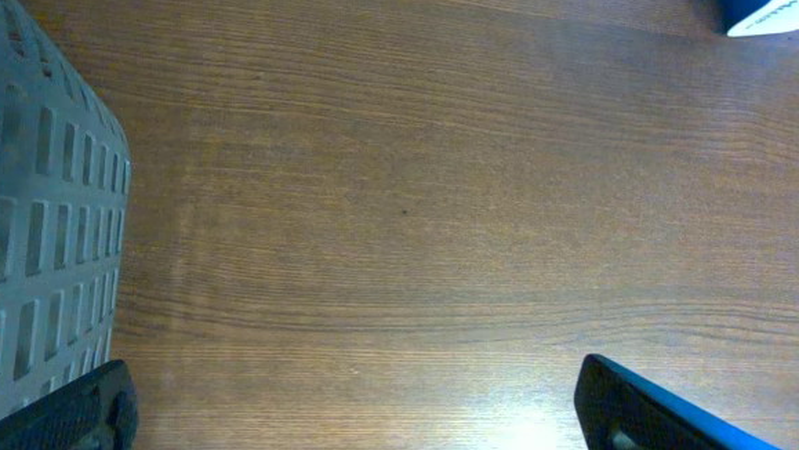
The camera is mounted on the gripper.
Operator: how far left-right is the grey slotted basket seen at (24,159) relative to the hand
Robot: Left: 11.2 cm.
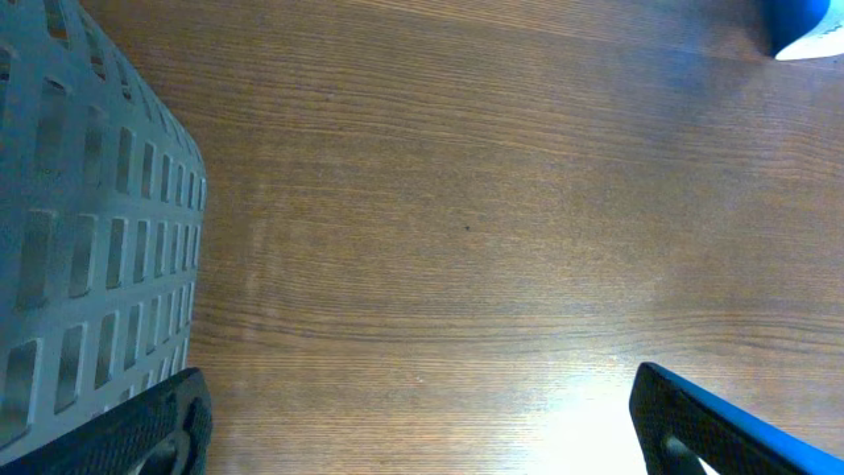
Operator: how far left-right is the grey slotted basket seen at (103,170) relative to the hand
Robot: Left: 11.1 cm.
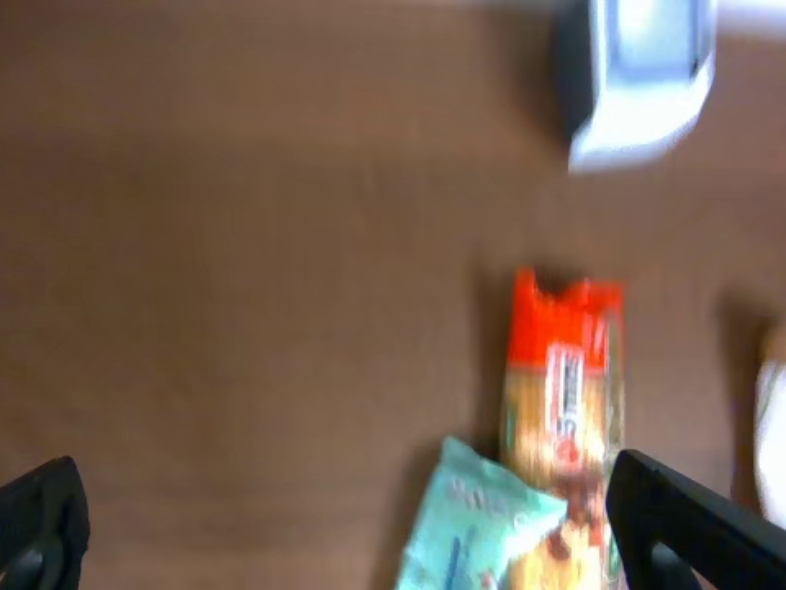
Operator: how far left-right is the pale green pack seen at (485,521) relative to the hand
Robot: Right: 8.3 cm.
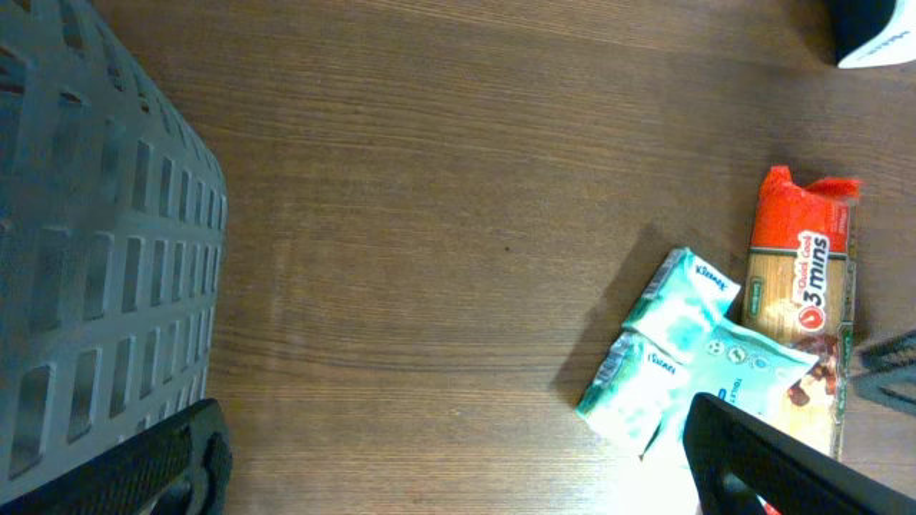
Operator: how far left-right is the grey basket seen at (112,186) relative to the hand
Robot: Left: 11.1 cm.
